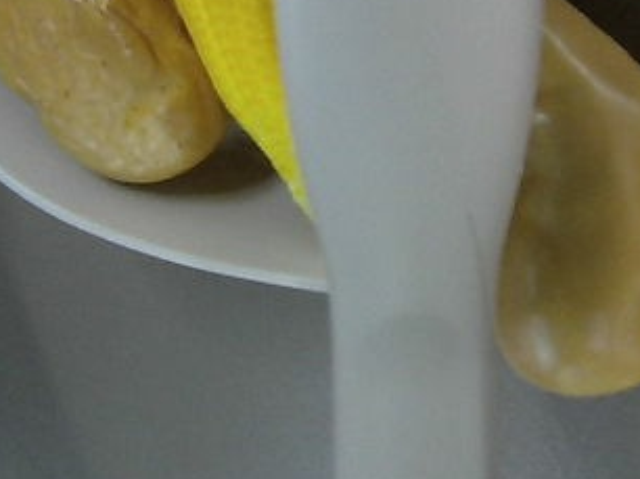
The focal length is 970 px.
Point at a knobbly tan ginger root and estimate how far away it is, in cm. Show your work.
Pixel: (599, 208)
Edges: (575, 395), (633, 59)
Size in the image = √((633 − 575)² + (395 − 59)²) = 341 px
Actual size ≈ 6.8 cm
Depth = focal length × actual size ÷ size in the image = 970 × 6.8 ÷ 341 = 19.3 cm
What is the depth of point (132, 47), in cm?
21.9
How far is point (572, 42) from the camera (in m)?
0.187
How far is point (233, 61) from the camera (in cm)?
20.9
